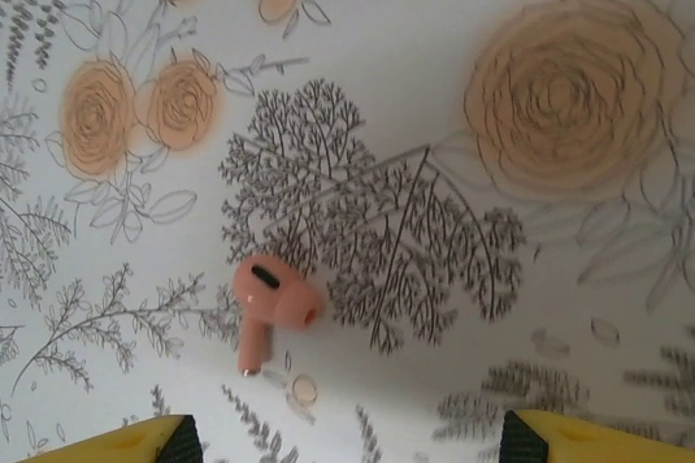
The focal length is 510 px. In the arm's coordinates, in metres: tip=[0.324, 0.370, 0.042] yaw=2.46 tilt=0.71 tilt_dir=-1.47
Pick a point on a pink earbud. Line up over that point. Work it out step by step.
Pink earbud: pixel (273, 295)
Where the gripper would land: (410, 402)
Error right in the image ≈ -0.028 m
Error up in the image ≈ 0.025 m
Image right, in the arm's axes = (cos(yaw), sin(yaw)) = (cos(2.46), sin(2.46)) = (-0.777, 0.630)
Image up, in the arm's axes = (-sin(yaw), cos(yaw)) = (-0.630, -0.777)
Move = error right · image right + error up · image up = -0.028 · (-0.777, 0.630) + 0.025 · (-0.630, -0.777) = (0.006, -0.037) m
Goal = tip + move = (0.324, 0.370) + (0.006, -0.037) = (0.330, 0.333) m
Distance to move = √(0.006² + (-0.037)²) = 0.037 m
Lined up before moving (within 0.02 m)? 0.037 ≥ 0.02, so no
